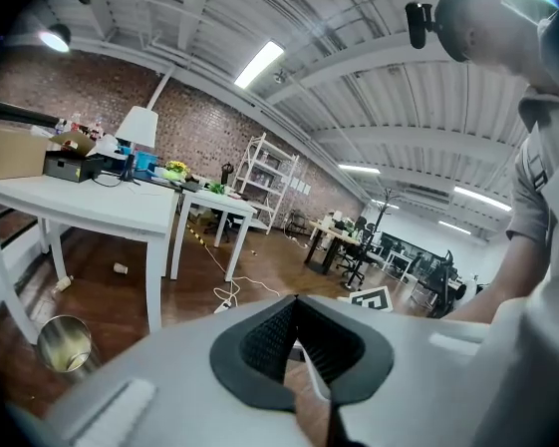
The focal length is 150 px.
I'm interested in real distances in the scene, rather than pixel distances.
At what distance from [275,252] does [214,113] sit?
3040mm

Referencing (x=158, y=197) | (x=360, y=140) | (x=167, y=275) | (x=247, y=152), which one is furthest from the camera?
(x=247, y=152)

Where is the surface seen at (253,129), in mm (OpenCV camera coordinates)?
(-622, -2155, 3129)

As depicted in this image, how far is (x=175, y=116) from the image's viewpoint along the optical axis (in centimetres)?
221.9

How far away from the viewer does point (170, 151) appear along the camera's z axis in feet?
7.936

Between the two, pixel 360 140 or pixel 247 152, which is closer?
pixel 360 140

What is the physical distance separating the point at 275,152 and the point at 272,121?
907 millimetres

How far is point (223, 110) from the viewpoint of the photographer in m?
2.644

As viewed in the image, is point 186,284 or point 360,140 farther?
point 360,140

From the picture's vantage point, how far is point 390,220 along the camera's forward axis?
4.885 m

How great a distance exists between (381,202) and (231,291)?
18.306 ft

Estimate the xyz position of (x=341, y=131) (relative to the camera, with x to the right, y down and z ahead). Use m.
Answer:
(1.168, -1.800, 2.506)

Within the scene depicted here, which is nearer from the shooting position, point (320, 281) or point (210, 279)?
point (210, 279)

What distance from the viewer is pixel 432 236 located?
11.906ft

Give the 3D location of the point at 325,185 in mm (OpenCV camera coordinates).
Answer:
(1592, -1354, 5028)

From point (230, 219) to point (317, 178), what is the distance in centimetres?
327.8

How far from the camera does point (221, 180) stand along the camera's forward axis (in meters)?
2.242

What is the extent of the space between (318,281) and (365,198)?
456.7cm

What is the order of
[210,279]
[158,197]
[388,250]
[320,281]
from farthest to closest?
[388,250], [320,281], [210,279], [158,197]

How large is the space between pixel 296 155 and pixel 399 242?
4781mm

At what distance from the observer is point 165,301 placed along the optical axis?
0.879 metres

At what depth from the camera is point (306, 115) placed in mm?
3075

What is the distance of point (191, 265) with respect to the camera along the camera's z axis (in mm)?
1400
